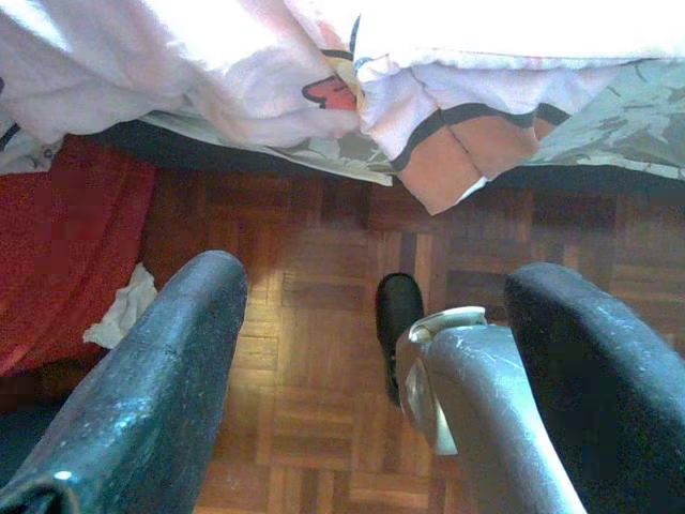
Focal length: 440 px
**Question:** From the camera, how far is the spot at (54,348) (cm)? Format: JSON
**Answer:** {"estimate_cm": 55}

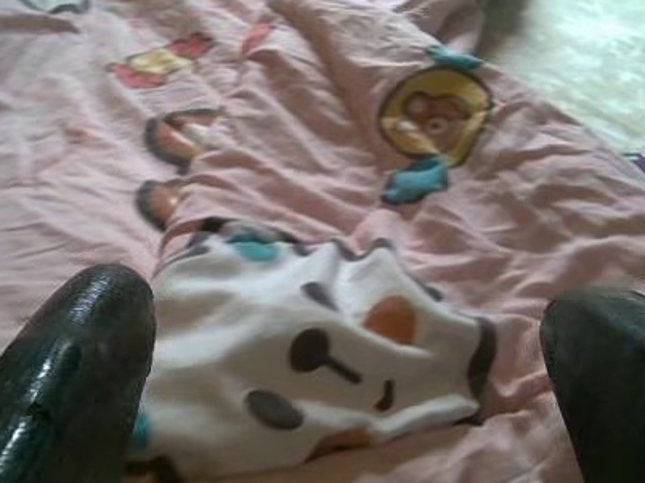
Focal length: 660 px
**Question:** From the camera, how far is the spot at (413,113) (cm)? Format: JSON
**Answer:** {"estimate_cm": 44}

